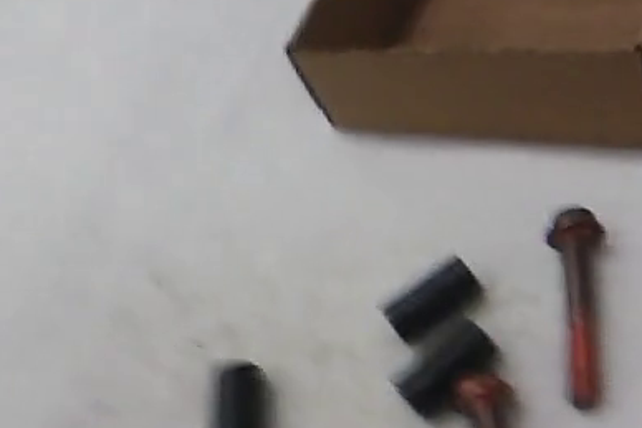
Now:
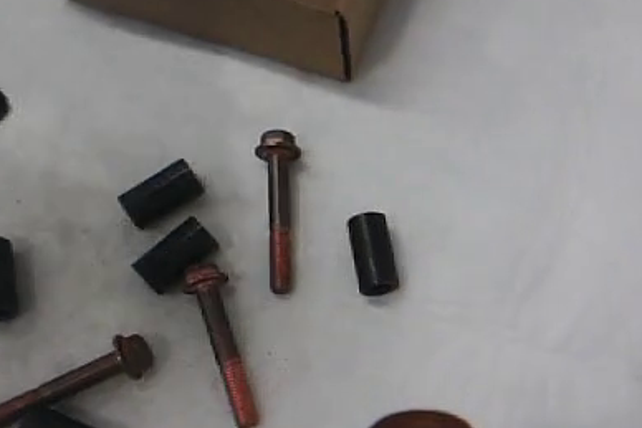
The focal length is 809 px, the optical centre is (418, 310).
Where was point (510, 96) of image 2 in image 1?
out of view
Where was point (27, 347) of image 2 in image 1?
out of view
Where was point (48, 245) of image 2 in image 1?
[300, 370]
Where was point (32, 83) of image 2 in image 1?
[297, 205]
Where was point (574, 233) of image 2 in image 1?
out of view
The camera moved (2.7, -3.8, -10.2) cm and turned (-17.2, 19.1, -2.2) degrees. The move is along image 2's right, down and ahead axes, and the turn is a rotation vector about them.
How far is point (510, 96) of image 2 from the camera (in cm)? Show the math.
Same point in image 1: out of view, so can't triangulate
Estimated depth ≈ 38.2 cm
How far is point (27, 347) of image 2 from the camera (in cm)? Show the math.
Same point in image 1: out of view, so can't triangulate
Estimated depth ≈ 35.5 cm
